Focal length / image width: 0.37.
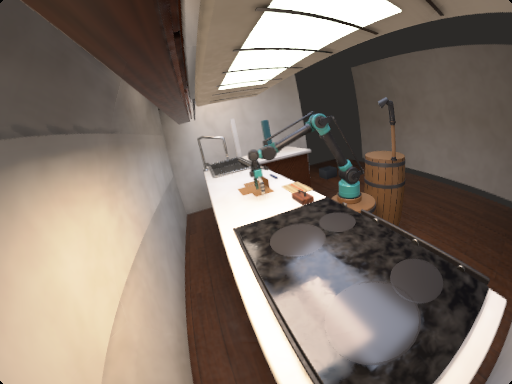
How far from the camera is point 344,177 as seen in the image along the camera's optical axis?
1.248m

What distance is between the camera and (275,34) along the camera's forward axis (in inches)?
10.87

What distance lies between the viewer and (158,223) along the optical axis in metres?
1.643

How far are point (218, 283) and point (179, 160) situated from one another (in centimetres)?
238.2

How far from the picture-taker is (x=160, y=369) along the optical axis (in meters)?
0.590

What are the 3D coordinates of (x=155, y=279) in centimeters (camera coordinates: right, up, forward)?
(-70.6, -61.5, 112.2)

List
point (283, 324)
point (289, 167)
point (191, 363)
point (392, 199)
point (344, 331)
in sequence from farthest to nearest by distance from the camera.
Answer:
point (289, 167) > point (392, 199) > point (191, 363) > point (283, 324) > point (344, 331)

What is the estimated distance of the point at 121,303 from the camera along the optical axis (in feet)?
2.022

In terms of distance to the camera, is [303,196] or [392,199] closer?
[303,196]

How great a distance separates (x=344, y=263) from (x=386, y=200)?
1.055 metres

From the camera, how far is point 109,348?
38.0cm

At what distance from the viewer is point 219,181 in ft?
6.282

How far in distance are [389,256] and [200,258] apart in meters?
2.130

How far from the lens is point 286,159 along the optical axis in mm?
2674

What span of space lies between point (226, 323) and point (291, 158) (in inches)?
87.46

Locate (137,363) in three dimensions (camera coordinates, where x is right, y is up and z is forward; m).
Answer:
(-0.510, -0.738, 0.470)

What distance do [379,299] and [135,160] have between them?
5.219 feet

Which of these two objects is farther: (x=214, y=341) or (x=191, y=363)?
(x=214, y=341)

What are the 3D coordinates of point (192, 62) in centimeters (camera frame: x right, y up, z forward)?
(-19.3, 39.3, 46.7)

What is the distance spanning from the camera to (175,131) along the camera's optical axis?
3.129m

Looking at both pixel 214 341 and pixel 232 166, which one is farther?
pixel 232 166

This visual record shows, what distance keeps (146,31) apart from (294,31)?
1.042 feet

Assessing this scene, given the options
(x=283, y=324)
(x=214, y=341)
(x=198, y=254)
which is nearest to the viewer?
(x=283, y=324)
